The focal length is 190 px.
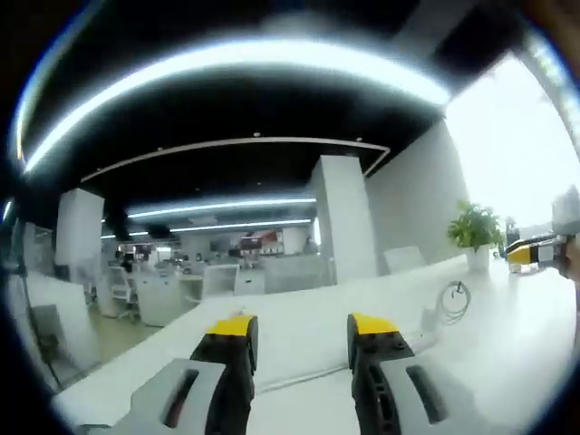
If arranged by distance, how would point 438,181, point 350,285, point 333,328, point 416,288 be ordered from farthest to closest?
point 438,181, point 350,285, point 416,288, point 333,328

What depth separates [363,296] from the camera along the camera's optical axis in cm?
71.8

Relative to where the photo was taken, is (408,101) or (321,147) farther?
(321,147)

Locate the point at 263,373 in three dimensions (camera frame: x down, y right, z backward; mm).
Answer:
(245, -58, -252)

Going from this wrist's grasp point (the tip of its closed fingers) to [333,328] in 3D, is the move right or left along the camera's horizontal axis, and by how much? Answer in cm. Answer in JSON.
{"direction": "right", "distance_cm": 9.4}

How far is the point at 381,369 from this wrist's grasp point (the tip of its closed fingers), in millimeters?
79

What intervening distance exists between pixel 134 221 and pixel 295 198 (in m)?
4.77

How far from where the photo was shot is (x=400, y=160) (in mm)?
2945

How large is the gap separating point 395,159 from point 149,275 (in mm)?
4575

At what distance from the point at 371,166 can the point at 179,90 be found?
361.5 centimetres

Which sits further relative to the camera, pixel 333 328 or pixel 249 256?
pixel 249 256

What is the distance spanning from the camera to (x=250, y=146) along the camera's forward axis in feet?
8.94

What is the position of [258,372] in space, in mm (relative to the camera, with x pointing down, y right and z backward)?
(247, -67, -256)

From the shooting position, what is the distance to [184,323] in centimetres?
49.0

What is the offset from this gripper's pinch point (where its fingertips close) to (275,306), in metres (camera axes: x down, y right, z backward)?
(0.265, -0.090, -0.605)

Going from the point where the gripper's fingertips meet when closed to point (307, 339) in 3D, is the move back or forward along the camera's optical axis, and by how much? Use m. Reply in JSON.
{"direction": "forward", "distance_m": 0.270}

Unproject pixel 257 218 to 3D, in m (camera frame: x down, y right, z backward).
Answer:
(-0.251, -1.028, -4.859)

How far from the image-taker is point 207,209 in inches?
184.81

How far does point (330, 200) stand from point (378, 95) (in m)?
1.75

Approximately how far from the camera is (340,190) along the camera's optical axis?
301.7cm

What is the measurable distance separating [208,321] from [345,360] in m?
0.47

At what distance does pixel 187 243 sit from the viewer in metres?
4.50

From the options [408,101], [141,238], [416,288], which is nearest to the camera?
[416,288]

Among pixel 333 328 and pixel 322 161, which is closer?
pixel 333 328

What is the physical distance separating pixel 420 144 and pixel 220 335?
330.2 cm

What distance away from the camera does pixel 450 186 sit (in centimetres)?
190.7

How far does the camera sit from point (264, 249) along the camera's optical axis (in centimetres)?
475.0
